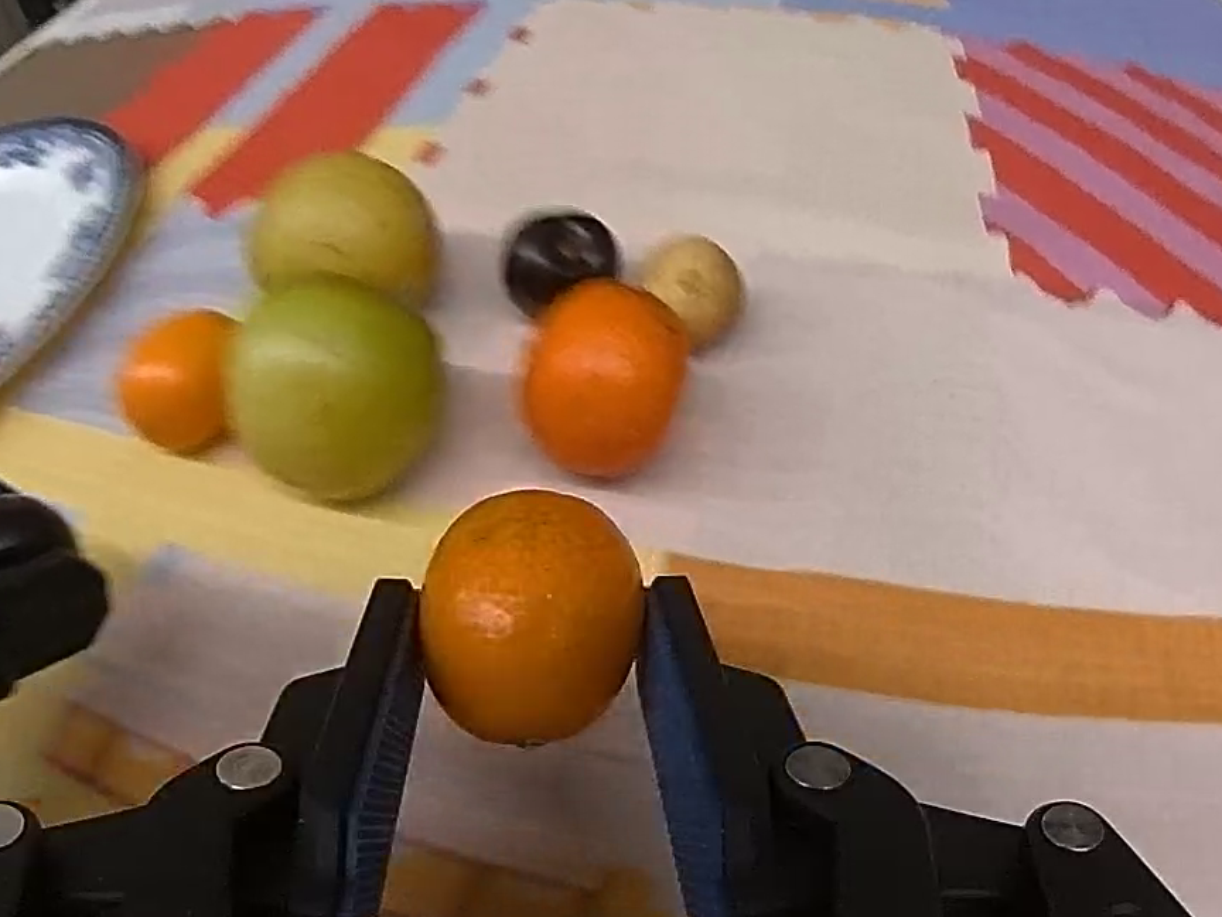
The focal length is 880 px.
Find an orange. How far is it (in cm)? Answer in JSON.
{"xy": [531, 619], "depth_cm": 10.0}
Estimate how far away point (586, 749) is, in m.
0.149
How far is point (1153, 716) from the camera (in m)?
0.130
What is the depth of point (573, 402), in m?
0.169
